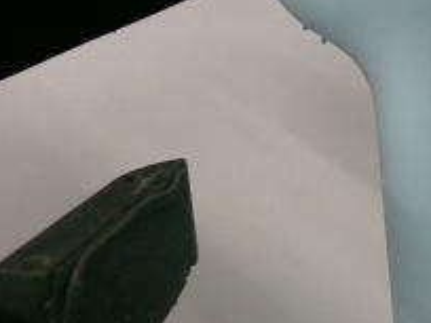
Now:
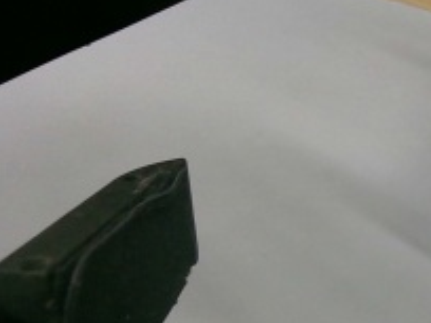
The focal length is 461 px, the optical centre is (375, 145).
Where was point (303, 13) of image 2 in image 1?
hidden
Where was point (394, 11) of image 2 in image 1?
hidden
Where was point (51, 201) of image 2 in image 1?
[76, 192]
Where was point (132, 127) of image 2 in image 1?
[158, 118]
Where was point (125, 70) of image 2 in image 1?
[152, 58]
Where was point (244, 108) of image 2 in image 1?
[273, 103]
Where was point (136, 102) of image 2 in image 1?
[163, 92]
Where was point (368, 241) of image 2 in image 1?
hidden
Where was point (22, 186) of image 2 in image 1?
[47, 175]
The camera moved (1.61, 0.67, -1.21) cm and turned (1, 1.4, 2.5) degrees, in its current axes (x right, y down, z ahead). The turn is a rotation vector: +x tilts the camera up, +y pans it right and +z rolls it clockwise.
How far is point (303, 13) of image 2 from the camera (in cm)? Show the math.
In image 1: hidden, so can't triangulate
Depth ≈ 48.0 cm
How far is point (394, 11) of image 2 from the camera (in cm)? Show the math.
In image 1: hidden, so can't triangulate
Depth ≈ 47.4 cm
